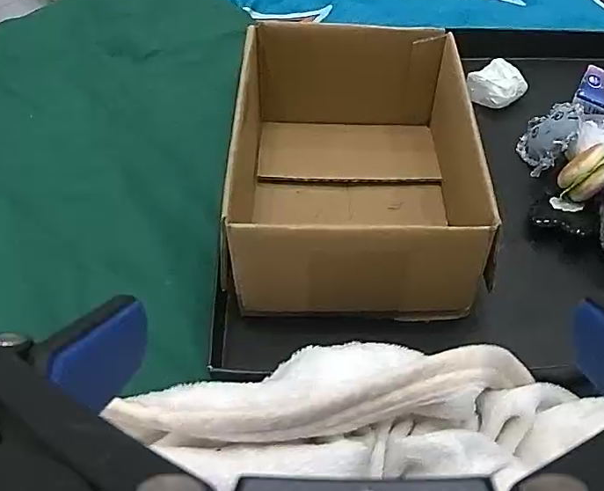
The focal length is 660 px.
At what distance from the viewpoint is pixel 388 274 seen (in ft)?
1.229

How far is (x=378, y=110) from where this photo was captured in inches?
20.34

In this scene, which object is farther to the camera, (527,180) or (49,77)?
(49,77)

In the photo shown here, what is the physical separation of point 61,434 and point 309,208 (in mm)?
411

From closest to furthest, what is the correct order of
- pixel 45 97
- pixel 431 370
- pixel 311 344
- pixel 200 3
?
pixel 431 370, pixel 311 344, pixel 45 97, pixel 200 3

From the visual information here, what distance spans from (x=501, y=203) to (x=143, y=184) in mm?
283

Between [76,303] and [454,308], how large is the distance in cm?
25.9

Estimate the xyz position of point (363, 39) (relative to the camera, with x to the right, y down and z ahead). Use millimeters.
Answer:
(45, -152, 468)

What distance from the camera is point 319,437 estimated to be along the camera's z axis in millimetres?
303

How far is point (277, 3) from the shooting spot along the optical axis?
0.666m

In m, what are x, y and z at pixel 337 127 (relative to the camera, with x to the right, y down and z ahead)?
(0.028, -0.096, 0.527)

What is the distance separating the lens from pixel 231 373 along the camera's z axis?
1.250 feet

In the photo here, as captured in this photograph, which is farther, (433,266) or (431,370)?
(433,266)

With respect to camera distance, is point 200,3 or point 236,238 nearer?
point 236,238

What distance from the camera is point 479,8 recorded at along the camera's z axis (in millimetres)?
661

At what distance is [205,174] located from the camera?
52.2cm

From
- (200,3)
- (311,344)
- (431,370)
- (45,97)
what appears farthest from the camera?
(200,3)

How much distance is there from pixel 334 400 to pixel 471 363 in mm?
77

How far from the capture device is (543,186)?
49.6 cm

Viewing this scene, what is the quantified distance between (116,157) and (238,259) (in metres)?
0.220

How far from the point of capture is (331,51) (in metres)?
0.478

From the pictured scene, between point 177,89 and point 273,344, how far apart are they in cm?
28.5

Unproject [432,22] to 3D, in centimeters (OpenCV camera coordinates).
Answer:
(13.6, -23.1, 64.6)
